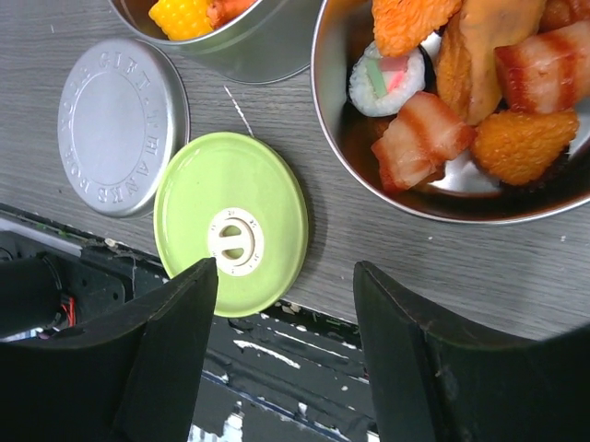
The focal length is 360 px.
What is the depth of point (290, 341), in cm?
22.6
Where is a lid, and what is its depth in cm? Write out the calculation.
Pixel: (123, 124)
Edge pixels: (123, 39), (123, 216)
Apparent size = 216 - 39 = 177 px
Real size ≈ 12.7 cm
Depth = focal length * real size / apparent size = 360 * 12.7 / 177 = 25.8 cm
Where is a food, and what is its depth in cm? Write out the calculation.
Pixel: (544, 71)
Edge pixels: (539, 34), (563, 110)
Apparent size = sqrt((563 - 539)^2 + (110 - 34)^2) = 80 px
Real size ≈ 2.6 cm
Depth = focal length * real size / apparent size = 360 * 2.6 / 80 = 11.7 cm
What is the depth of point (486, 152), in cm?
13.0
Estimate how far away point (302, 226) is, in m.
0.20
